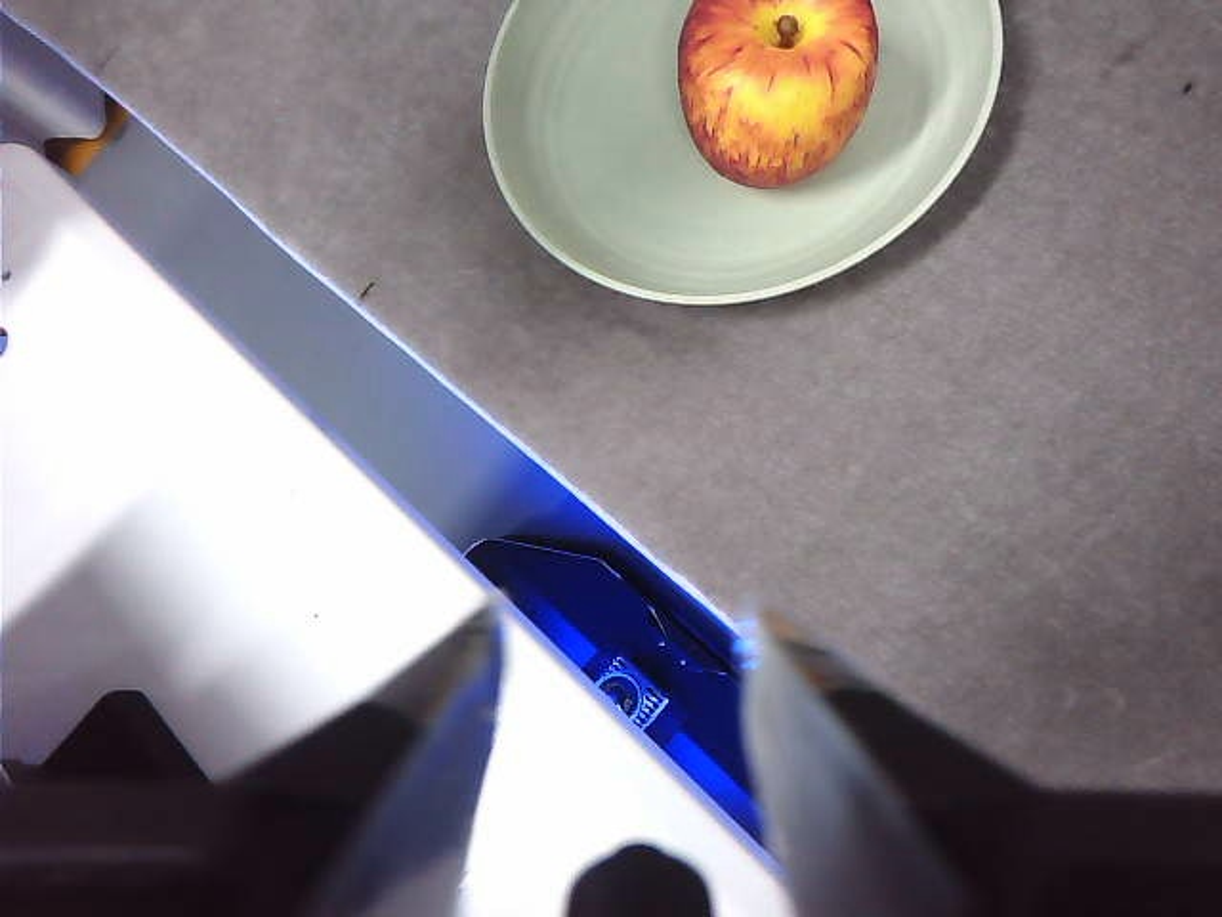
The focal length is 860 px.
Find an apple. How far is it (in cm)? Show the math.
Position in the image: (774, 71)
Opposite edges: (680, 93), (869, 93)
Apparent size = 869 - 680 = 189 px
True size: about 6.4 cm
Depth = focal length * true size / apparent size = 860 * 6.4 / 189 = 29.1 cm
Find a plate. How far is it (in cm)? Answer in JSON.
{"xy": [600, 170], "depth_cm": 36.9}
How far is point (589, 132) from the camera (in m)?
0.376
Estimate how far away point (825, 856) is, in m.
0.095
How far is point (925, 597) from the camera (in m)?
0.295
